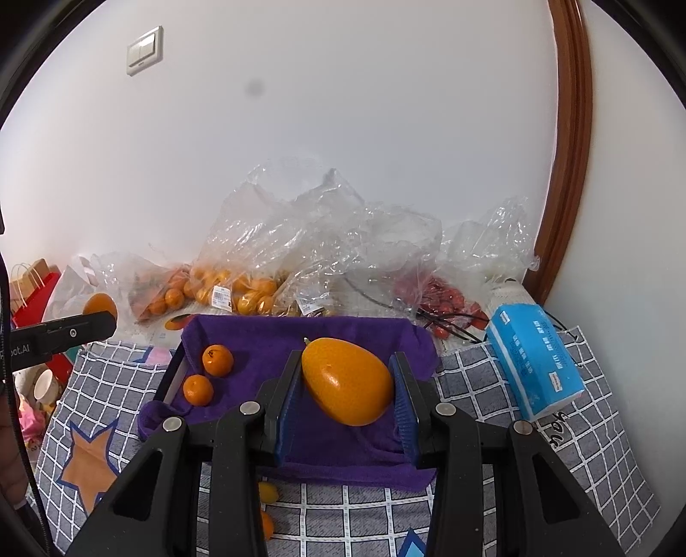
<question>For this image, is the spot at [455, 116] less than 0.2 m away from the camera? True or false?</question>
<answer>False</answer>
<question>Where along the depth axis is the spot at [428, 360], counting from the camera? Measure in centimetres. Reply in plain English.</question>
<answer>The spot at [428, 360] sits 30.0 cm from the camera.</answer>
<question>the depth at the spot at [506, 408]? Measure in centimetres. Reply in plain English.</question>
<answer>The camera sees the spot at [506, 408] at a depth of 25.4 cm.</answer>
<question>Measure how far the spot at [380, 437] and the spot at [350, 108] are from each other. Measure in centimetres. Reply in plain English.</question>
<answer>The segment joining the spot at [380, 437] and the spot at [350, 108] has a length of 44.7 cm.</answer>
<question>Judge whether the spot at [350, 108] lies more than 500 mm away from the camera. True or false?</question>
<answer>False</answer>
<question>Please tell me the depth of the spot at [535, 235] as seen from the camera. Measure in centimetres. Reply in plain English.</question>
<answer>Seen from the camera, the spot at [535, 235] lies at a depth of 46.3 cm.</answer>
